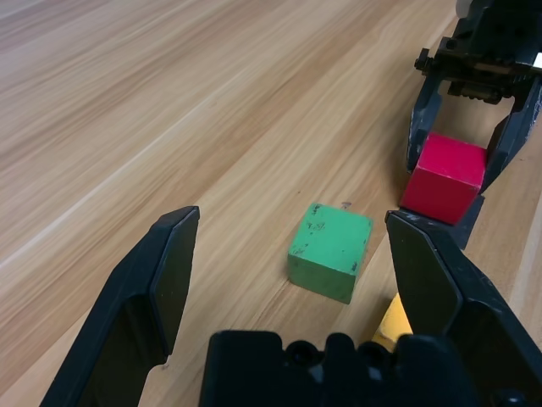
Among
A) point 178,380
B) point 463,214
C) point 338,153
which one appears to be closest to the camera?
point 178,380

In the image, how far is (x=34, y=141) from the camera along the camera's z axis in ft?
1.15

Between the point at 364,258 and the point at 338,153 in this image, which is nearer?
the point at 364,258

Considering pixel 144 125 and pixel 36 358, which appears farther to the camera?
pixel 144 125

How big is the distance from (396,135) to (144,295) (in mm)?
276

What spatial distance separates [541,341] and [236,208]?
0.21 meters

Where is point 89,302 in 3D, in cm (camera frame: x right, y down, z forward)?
(-12.3, 6.6, 22.5)

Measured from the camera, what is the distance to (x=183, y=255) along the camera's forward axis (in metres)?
0.10

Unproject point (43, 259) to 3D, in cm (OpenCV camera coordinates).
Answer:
(-17.3, 4.0, 25.2)

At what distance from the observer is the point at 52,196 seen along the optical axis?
294 millimetres

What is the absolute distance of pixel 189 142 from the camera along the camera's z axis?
32.1 centimetres

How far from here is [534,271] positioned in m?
0.20

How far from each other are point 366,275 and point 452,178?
82 mm

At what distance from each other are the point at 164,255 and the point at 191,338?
13.7 centimetres

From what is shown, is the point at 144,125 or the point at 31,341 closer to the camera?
the point at 31,341

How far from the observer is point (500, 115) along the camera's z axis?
0.30 metres

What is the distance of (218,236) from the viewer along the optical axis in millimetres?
250

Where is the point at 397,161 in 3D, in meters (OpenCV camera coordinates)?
(0.105, -0.037, 0.277)

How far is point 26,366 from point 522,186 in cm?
35.7

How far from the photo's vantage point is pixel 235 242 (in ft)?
0.80

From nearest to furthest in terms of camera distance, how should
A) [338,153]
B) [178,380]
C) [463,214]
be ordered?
[178,380]
[463,214]
[338,153]

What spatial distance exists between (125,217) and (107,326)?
0.22m

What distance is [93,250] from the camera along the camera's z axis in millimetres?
252
